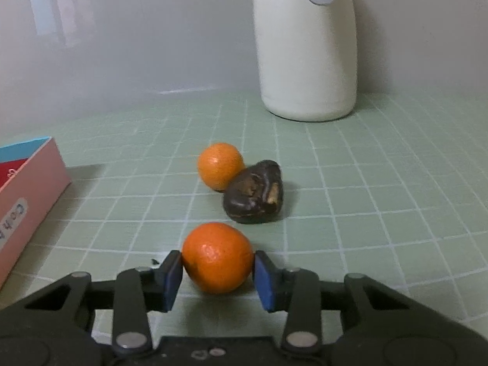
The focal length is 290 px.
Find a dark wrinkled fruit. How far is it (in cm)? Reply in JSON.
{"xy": [254, 195], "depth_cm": 19.8}
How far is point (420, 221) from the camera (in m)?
0.178
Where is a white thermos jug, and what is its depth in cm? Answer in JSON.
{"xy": [303, 11], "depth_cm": 25.3}
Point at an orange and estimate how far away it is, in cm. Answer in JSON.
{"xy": [217, 254], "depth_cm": 12.8}
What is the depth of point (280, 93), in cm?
33.0
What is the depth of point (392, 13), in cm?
32.5
